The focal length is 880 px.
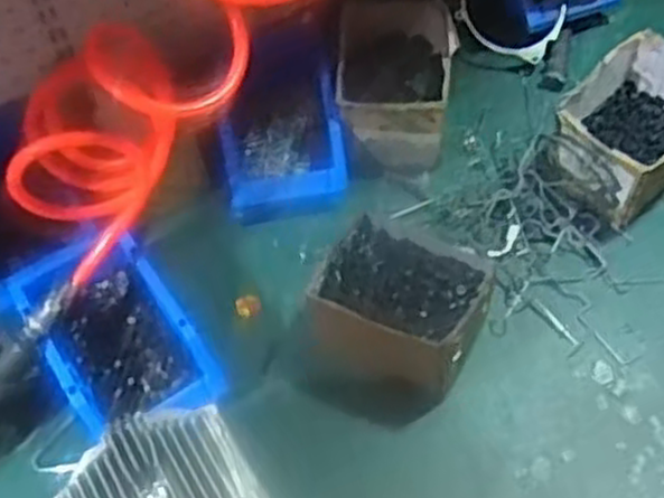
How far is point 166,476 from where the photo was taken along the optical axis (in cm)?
58.8

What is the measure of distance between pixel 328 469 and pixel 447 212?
282mm

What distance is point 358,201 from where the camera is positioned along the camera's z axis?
2.936 ft

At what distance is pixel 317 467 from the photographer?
75.7 cm

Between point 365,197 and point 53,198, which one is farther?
point 365,197

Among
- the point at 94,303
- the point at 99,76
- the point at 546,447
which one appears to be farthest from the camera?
the point at 94,303

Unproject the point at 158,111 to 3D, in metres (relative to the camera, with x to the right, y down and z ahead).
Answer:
(-0.134, -0.107, 0.692)

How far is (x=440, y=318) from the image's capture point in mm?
724

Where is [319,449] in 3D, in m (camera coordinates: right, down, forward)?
(-0.010, 0.176, 0.765)

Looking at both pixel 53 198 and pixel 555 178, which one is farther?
pixel 555 178

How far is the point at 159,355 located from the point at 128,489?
0.762 feet

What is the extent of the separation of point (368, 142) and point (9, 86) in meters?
0.359

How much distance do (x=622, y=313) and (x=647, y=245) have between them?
3.23 inches

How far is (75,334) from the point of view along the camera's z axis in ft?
2.664

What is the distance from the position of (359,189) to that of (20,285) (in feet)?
1.107

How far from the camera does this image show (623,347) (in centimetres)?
78.6

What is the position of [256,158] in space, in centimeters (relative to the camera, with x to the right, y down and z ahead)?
(-7.8, -9.5, 92.6)

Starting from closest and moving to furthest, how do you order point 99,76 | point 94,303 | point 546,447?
point 99,76
point 546,447
point 94,303

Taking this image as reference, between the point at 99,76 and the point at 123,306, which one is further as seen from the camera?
the point at 123,306

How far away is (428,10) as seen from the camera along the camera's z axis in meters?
0.898

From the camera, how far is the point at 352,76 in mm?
909

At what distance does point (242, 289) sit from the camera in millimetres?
858

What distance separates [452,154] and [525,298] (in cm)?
18.0
